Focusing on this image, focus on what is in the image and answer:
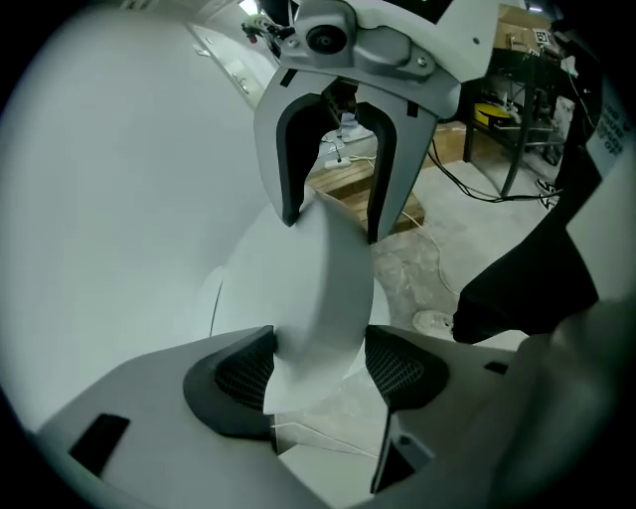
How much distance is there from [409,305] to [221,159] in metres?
1.317

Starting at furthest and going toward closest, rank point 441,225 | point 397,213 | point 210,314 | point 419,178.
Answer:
point 419,178
point 441,225
point 210,314
point 397,213

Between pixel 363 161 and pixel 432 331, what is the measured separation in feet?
3.517

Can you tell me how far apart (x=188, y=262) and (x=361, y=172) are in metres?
1.060

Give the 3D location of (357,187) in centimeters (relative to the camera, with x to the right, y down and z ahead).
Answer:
(24.7, -42.8, 91.5)

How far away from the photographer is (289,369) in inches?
3.21

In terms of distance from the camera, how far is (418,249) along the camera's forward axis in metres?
0.708

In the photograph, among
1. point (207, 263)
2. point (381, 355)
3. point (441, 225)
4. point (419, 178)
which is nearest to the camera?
point (381, 355)

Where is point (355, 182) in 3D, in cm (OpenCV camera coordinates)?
(22.8, -44.9, 88.8)

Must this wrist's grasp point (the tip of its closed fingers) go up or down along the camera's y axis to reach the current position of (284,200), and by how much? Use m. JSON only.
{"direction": "up", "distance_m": 0.092}

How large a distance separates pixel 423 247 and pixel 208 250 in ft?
3.463

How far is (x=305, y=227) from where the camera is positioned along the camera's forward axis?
112 millimetres

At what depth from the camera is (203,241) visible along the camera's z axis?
571 mm

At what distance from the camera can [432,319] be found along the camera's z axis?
1.634ft

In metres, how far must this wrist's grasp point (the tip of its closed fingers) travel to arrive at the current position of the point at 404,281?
0.700

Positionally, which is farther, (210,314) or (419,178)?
(419,178)

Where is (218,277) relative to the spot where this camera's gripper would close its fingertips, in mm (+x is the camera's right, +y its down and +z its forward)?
(-357, 32, 349)

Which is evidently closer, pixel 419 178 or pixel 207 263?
pixel 207 263

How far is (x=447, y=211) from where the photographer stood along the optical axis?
28.22 inches

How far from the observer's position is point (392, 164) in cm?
7.7

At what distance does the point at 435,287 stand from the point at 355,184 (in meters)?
0.745

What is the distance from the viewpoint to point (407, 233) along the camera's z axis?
30.39 inches

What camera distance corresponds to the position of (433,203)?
77.7cm

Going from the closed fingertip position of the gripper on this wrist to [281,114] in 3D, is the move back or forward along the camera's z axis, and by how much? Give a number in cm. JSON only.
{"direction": "back", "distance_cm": 3.7}

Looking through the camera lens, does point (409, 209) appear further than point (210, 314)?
Yes

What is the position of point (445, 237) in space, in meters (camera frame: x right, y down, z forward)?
(0.679, -0.086, 0.667)

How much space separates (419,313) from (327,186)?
91.1 cm
